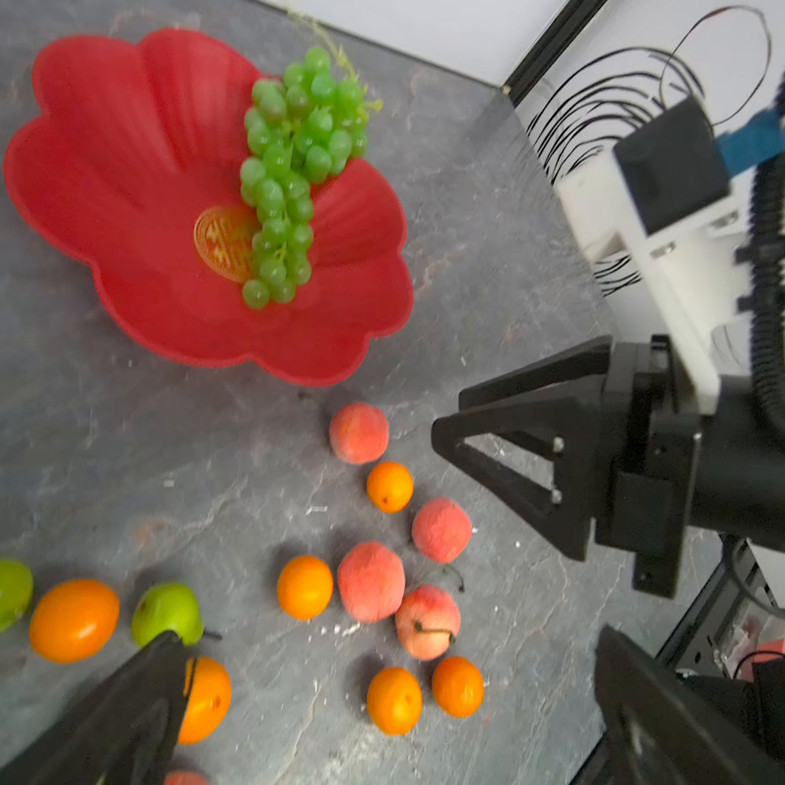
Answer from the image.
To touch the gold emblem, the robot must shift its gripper 12.4 centimeters left, 4.7 centimeters up and 28.4 centimeters forward.
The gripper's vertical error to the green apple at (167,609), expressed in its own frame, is 9.2 centimeters down.
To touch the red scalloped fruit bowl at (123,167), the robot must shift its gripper 17.6 centimeters left, 8.3 centimeters up and 26.1 centimeters forward.
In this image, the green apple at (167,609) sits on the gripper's left.
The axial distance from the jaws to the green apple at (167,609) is 8.2 centimeters.
